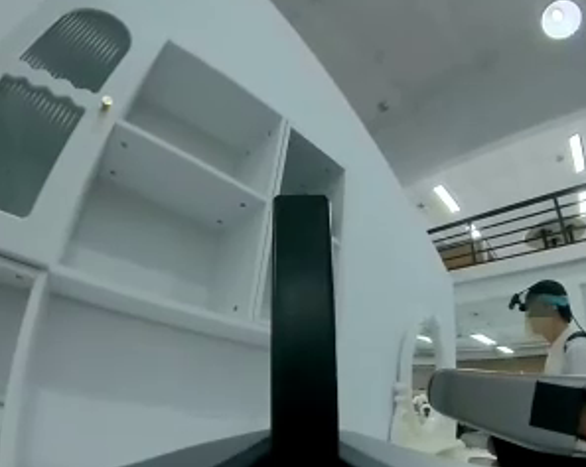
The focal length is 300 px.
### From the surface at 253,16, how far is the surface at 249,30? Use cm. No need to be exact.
About 16 centimeters.

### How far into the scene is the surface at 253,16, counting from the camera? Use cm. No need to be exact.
About 150 centimeters.

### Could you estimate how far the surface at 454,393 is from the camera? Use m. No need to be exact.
About 0.12 meters.

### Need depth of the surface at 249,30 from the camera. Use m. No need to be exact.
About 1.44 meters.

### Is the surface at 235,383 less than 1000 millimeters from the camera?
Yes.

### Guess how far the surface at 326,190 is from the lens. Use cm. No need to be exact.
About 112 centimeters.

